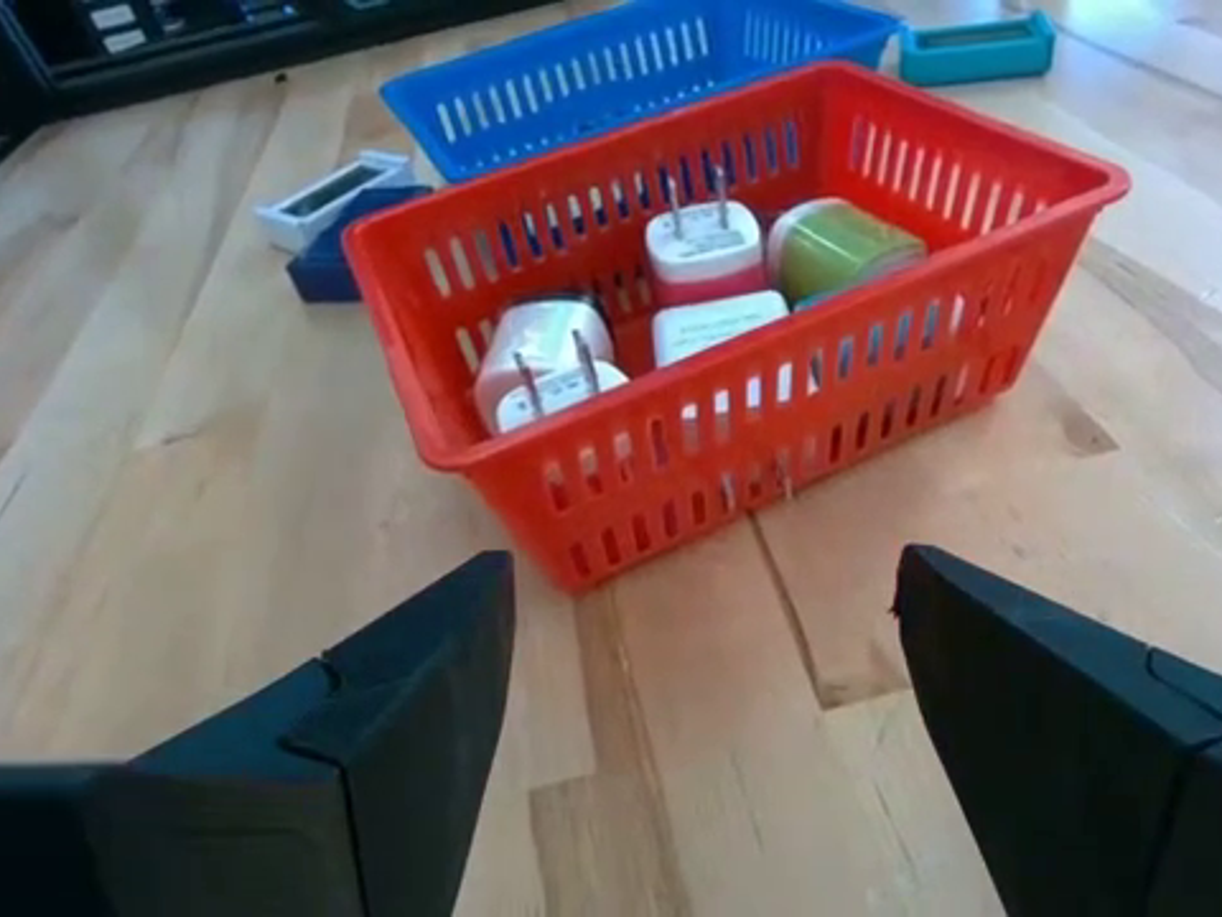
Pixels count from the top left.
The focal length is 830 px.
How far away from the viewer does the blue basket located at (492, 105) sit?
~12.7 inches
Ignore everything else; how wide is the red basket located at (617, 480)?
~6.0 inches
Which is the more distant of the light blue charger located at (973, 52) and the red basket located at (617, 480)?
The light blue charger
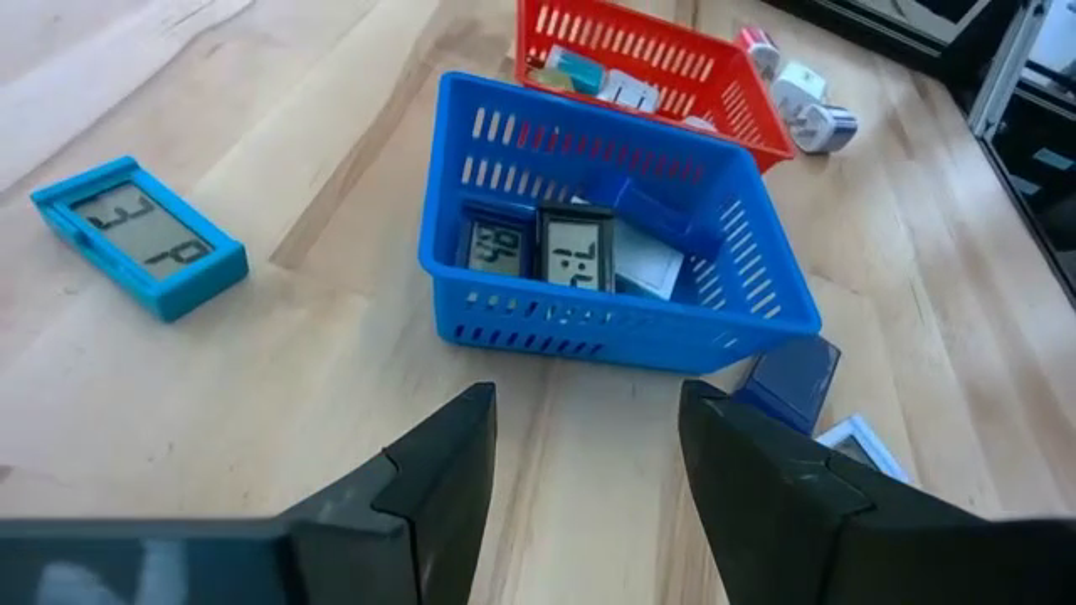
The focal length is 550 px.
How far away from the viewer does the small display located at (131, 220) sit?
~7.7 inches
Ignore everything else; how wide is the small display located at (131, 220)?
~0.8 inches
